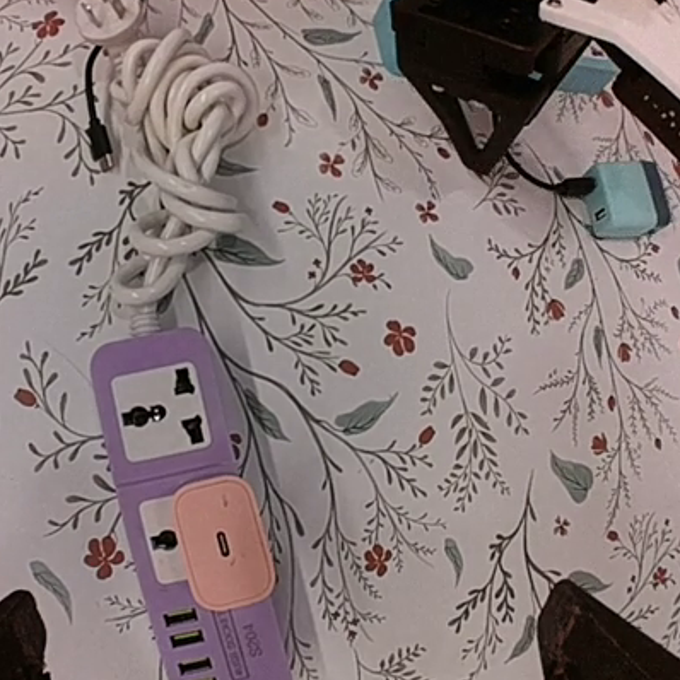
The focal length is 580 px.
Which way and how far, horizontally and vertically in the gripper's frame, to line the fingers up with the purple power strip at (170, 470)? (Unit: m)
Move the gripper 0.044 m to the left and 0.054 m down.
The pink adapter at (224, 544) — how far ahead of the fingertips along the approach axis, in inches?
2.6 in.
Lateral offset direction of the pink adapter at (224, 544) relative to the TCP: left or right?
left
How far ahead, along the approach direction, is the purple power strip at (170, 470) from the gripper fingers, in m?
0.111 m.
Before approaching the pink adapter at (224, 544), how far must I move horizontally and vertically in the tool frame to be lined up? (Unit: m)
The sideways and vertical offset from the gripper's axis to the pink adapter at (224, 544) is 0.020 m to the left and 0.048 m down.
